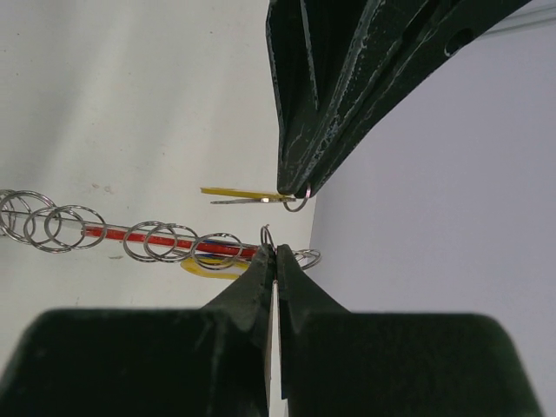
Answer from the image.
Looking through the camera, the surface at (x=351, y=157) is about 32 in away.
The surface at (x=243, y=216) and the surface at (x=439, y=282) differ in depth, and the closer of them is the surface at (x=243, y=216).
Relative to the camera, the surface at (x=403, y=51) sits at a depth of 4 in.
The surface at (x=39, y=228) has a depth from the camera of 11 in.
